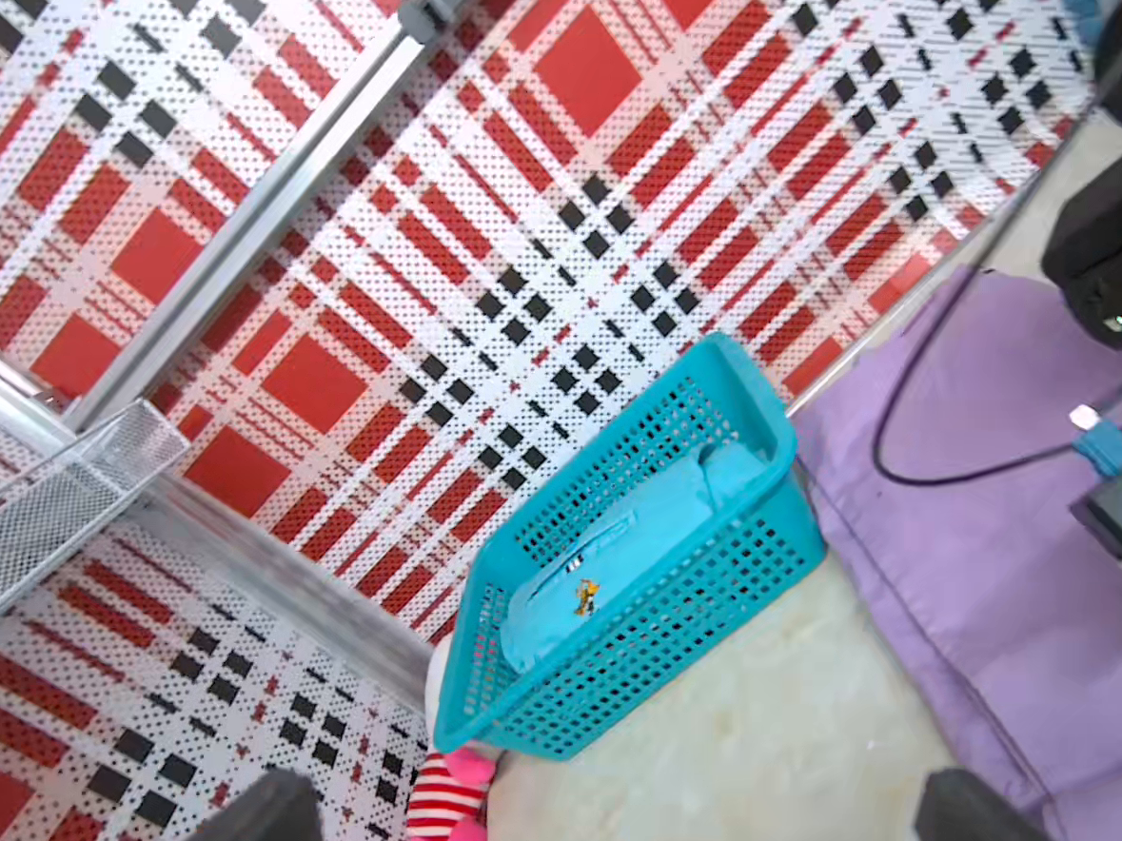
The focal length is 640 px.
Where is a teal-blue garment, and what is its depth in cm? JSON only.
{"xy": [679, 498], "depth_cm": 50.1}
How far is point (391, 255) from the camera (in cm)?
57.7
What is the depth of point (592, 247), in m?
0.610
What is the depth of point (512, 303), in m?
0.617
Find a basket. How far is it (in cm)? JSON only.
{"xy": [755, 550], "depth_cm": 44.3}
